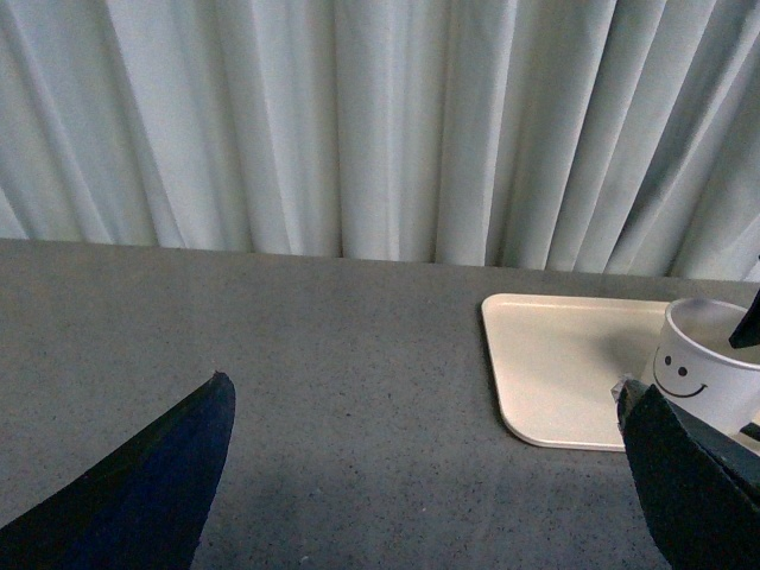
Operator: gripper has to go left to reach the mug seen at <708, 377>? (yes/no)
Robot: No
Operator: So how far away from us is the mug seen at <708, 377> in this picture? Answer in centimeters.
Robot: 34.9
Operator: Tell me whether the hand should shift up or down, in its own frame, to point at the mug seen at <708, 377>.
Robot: down
